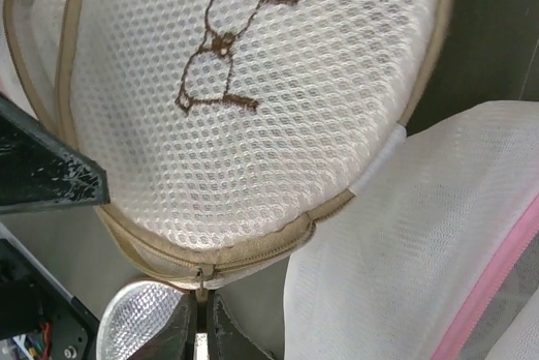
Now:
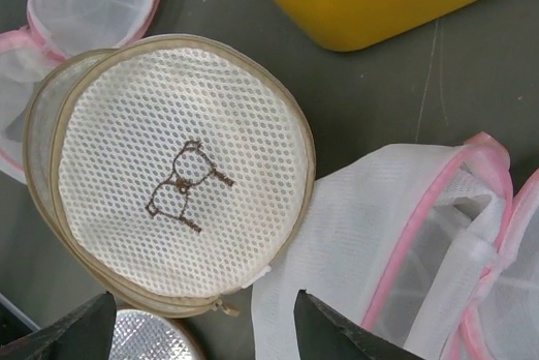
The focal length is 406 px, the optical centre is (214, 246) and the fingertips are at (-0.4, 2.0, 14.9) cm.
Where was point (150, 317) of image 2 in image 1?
[173, 291]
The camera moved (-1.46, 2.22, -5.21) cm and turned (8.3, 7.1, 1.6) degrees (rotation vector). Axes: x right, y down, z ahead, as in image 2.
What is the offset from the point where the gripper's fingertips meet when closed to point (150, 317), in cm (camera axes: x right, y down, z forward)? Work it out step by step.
Match in image 1: (173, 291)
Lens distortion: small
Corrected for the turn = (173, 291) rotated by (-8.3, -7.1, -1.6) degrees = (121, 356)
Parallax in y = 356 - 317 = 39 px
Pixels from centre = 356 - 246 = 110 px
Depth = (focal length × move down - pixels from centre × move ahead) / parallax = (406 × 2.22 - 110 × (-5.21)) / 39 = (901.32 - (-573.1)) / 39 = 1474.42 / 39 = 37.8 cm
Right of the camera = (x - centre x) × depth / focal length = (150 - 214) × 37.8 / 406 = -6.0 cm
Down from the camera = (y - centre y) × depth / focal length = (317 - 246) × 37.8 / 406 = 6.6 cm
From the fingertips = (right, down, depth) - fingertips = (-6.0, 6.6, 37.8) - (-0.4, 2.0, 14.9) = (-5.6, 4.6, 22.9) cm
Would the fingertips close on that exact spot? no
